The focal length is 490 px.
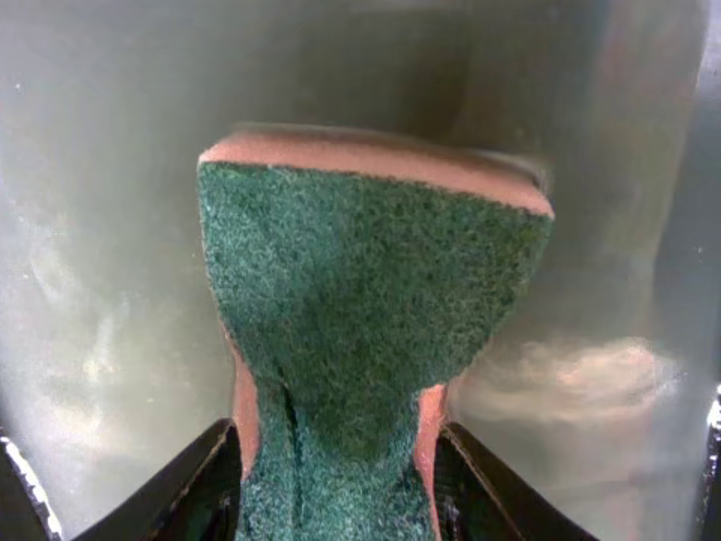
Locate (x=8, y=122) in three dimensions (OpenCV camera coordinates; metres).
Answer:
(-0.070, -0.029, 0.092)

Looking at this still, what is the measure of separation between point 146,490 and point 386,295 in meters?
0.044

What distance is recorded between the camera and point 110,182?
0.315 feet

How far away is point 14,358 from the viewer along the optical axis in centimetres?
11.2

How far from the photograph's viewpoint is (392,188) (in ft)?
0.240

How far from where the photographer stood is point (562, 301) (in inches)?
4.06

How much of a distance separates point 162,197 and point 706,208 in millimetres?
106

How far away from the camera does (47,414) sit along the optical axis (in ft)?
0.389

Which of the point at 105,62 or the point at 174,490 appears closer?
the point at 174,490

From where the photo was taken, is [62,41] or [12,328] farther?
[12,328]

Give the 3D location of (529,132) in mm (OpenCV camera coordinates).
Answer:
(31, -25, 91)

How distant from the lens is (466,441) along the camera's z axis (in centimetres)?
8.3

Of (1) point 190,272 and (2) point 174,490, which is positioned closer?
(2) point 174,490

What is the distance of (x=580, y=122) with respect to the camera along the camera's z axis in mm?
90

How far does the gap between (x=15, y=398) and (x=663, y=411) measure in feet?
0.506

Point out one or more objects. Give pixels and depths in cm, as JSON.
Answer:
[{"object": "glossy black tray", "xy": [38, 226], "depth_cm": 10.0}]

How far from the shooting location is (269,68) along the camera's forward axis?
8.7 cm

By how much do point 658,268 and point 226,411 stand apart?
100mm
